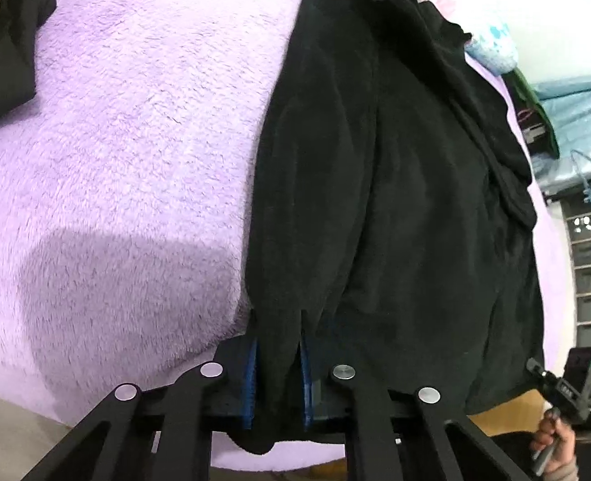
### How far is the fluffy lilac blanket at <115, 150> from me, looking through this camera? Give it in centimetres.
9.5

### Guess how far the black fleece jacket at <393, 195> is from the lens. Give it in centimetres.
17.0

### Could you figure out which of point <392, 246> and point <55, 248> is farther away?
point <392, 246>

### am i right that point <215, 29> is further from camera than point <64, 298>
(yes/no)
Yes.

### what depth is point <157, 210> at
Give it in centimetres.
10.3

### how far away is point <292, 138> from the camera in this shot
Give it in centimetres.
13.8

